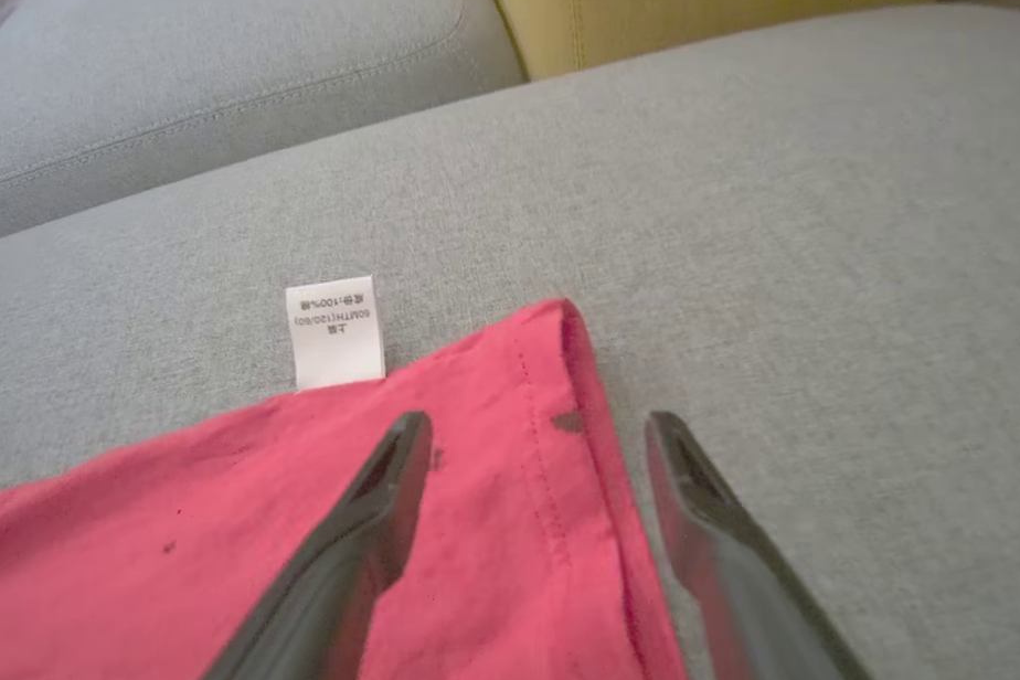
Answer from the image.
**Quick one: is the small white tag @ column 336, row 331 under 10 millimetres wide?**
No

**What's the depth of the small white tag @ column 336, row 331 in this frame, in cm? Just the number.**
17.1

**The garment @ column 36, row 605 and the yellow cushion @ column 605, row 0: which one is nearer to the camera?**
garment

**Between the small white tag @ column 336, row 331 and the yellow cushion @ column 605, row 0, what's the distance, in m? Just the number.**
0.317

